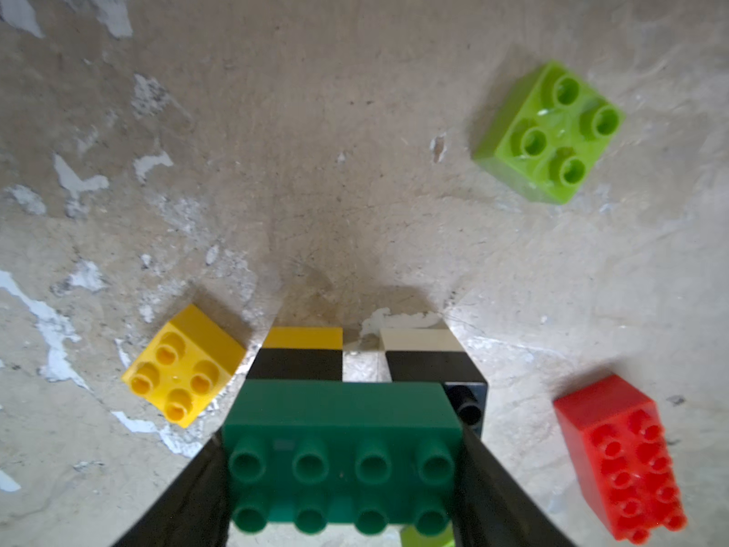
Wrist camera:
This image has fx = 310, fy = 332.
Tell me which of the yellow brick at (185, 365) and the dark green brick at (341, 417) is more distant from the lens. -> The yellow brick, it's more distant.
the lime brick at (549, 133) or the surface at (29, 370) nearer to camera -> The lime brick at (549, 133) is closest.
Now find how far the dark green brick at (341, 417) is from the lime brick at (549, 133). -> About 106 millimeters.
Between the yellow brick at (185, 365) and the red brick at (619, 457), how far is it? -> approx 185 millimeters
Work out how far the surface at (433, 350) is from the surface at (541, 47). -> Roughly 112 millimeters in a straight line.
Relative to the surface at (451, 487), how far back does the surface at (37, 262) sit? -> The gap is 36 millimeters.
